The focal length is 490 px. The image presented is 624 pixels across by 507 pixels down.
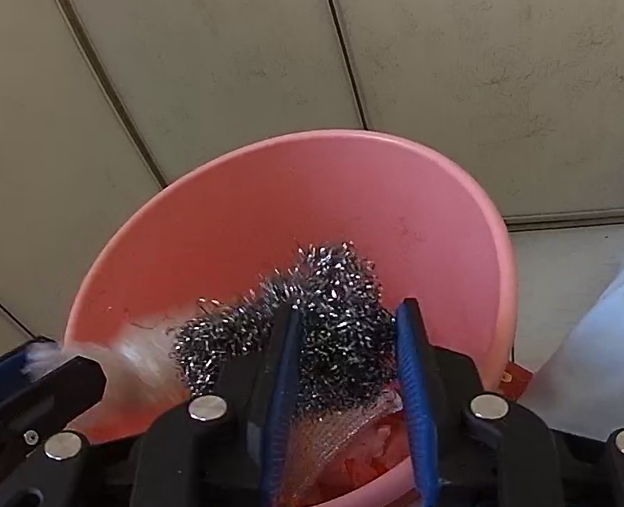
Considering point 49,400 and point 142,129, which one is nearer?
point 49,400

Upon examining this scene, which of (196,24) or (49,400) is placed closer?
(49,400)

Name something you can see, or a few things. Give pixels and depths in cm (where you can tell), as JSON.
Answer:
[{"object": "steel wool scrubber", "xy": [312, 310]}, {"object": "wad", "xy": [131, 357]}, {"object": "bucket", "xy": [312, 191], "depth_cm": 30.8}]

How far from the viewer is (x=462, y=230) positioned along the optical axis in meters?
0.236

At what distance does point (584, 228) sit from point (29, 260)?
837 millimetres

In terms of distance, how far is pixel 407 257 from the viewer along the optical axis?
12.29 inches

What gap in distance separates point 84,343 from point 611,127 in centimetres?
65.4

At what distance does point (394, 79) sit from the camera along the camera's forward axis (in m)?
0.583

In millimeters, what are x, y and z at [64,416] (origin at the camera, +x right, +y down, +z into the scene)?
(-85, 58, 144)

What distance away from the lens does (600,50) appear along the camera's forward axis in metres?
0.475

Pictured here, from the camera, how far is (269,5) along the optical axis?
0.535 m

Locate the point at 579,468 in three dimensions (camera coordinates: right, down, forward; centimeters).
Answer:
(4.4, 3.8, 6.8)

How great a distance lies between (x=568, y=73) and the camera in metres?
0.512

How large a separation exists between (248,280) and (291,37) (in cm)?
36.7

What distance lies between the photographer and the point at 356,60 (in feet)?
1.877

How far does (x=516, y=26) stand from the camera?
484mm

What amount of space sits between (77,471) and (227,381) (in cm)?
3.8

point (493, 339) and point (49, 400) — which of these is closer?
point (49, 400)
